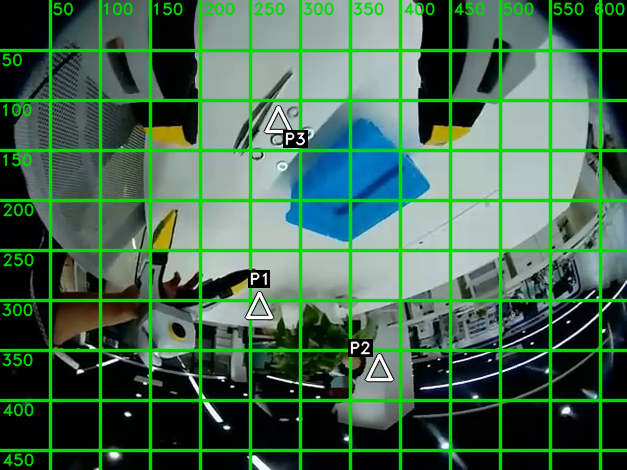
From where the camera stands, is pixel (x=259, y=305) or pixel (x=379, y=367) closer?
pixel (x=259, y=305)
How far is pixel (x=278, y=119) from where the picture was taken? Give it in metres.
0.206
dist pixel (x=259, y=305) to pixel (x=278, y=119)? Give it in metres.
0.886
